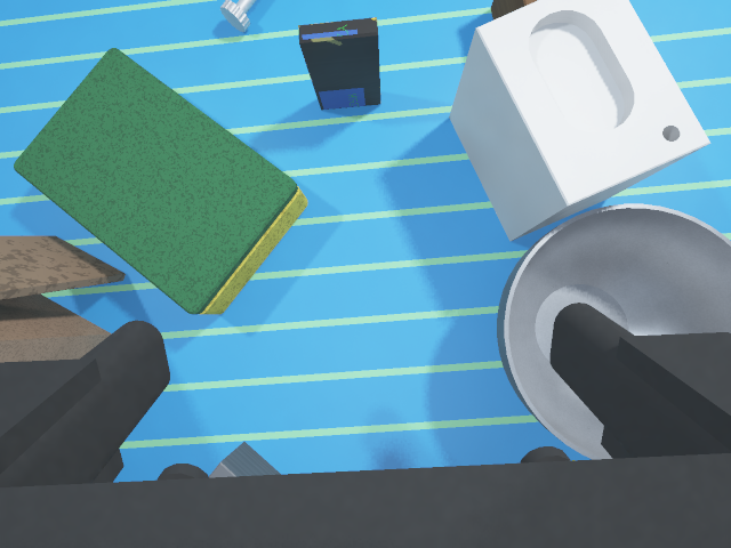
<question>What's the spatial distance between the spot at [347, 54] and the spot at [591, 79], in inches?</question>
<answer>Around 3.5 in.</answer>
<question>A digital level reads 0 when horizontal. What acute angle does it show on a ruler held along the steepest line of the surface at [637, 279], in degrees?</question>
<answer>Around 43°.</answer>
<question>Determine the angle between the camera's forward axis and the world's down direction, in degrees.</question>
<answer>Around 7°.</answer>
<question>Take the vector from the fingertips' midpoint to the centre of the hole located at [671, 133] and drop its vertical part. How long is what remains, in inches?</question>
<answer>Around 4.6 in.</answer>
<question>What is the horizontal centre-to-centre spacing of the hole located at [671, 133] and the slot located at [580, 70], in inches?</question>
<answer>Around 1.4 in.</answer>
